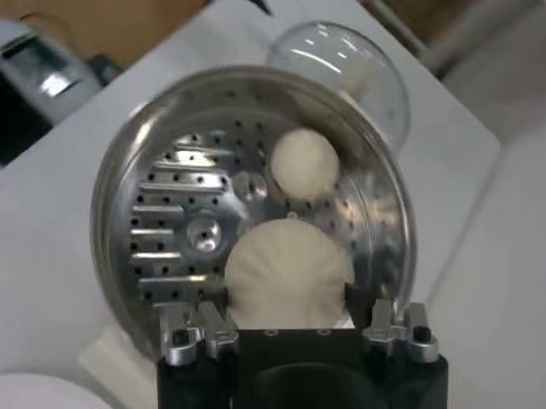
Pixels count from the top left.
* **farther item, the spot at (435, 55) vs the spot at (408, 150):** the spot at (435, 55)
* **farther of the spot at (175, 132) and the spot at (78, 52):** the spot at (78, 52)
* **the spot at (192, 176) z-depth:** 0.38 metres
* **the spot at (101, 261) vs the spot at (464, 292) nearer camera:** the spot at (101, 261)
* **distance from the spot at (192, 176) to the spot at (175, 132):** 0.05 metres
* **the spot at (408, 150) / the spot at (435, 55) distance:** 1.07 metres
